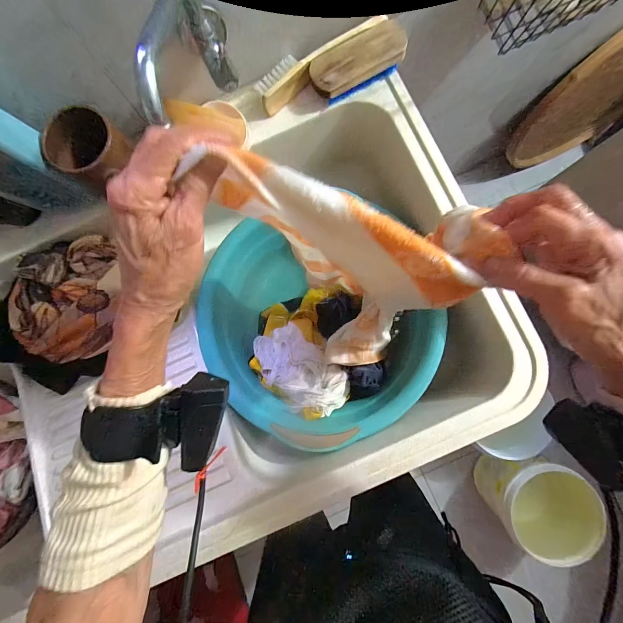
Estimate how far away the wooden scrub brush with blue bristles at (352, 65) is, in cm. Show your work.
Endpoints: (312, 85), (406, 33)
Real size ≈ 15.1 cm
Size in pixels = √((406 − 312)² + (85 − 33)²) = 107 px
Focal length ≈ 320 px
Distance = focal length × real size ÷ size in pixels = 320 × 15.1 ÷ 107 = 45.2 cm
